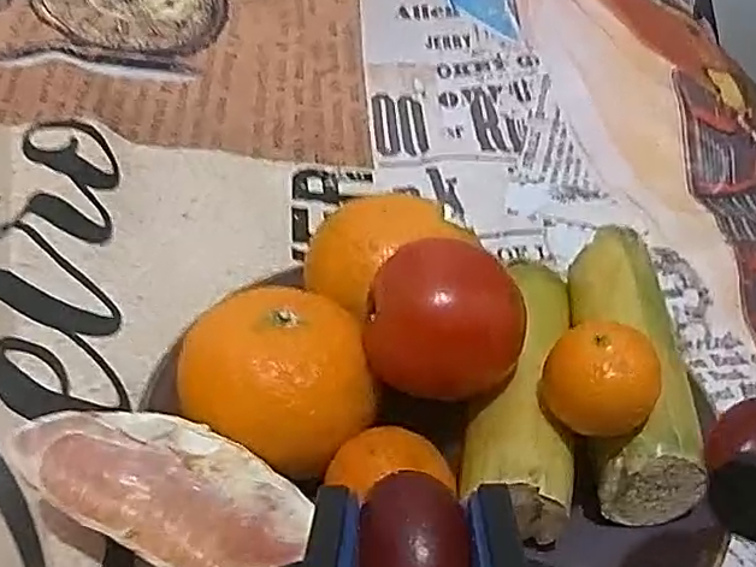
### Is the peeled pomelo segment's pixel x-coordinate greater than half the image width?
No.

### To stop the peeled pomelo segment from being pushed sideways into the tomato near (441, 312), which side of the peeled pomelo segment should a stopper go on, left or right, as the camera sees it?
Right.

